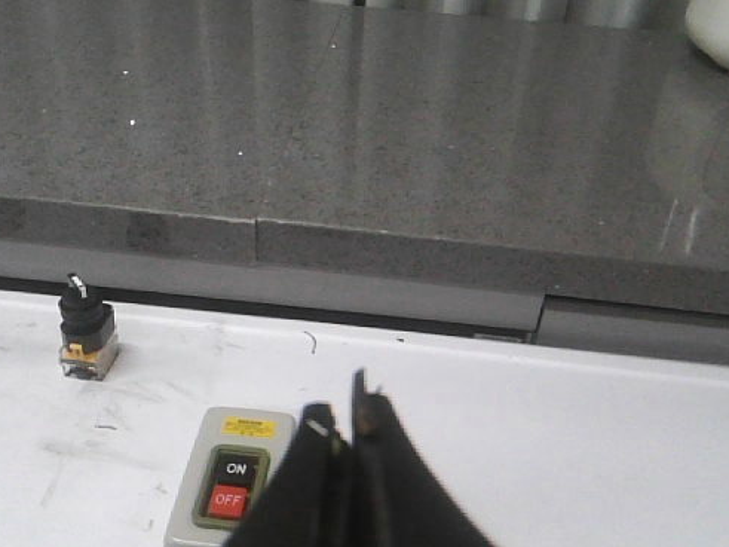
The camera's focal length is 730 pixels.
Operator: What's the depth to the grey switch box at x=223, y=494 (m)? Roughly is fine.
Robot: 0.38 m.
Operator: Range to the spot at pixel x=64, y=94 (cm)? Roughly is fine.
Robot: 69 cm or so.
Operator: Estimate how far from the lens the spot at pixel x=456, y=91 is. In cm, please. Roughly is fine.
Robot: Close to 78 cm.
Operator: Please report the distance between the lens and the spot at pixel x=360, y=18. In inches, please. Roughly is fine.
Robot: Approximately 39 in.
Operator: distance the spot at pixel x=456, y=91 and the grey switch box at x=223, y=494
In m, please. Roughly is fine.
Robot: It's about 0.53 m.
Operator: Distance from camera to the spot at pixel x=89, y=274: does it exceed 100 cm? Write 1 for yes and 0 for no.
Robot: 0
